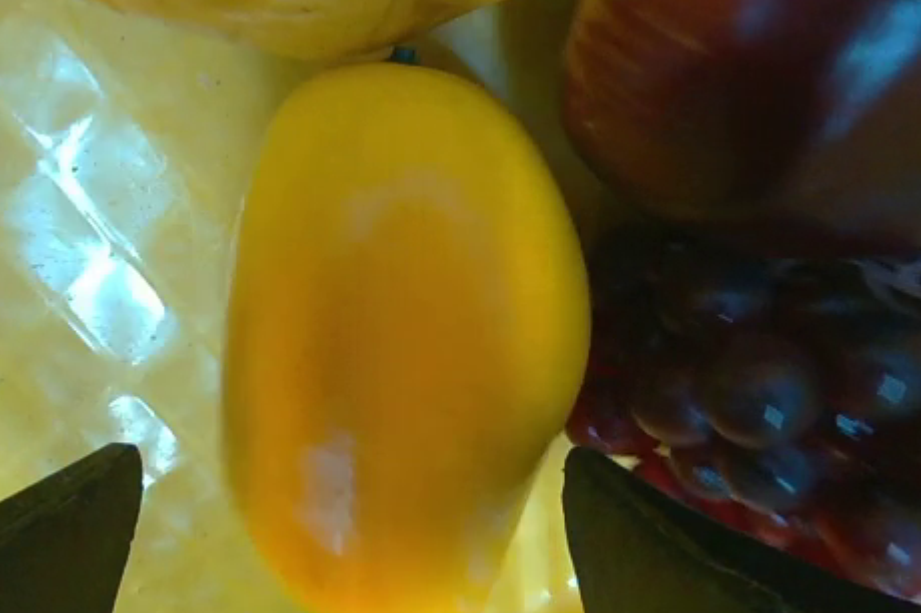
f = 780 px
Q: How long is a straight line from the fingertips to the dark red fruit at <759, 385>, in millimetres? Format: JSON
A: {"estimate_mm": 73}
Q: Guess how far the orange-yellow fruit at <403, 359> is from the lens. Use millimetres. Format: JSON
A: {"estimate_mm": 120}
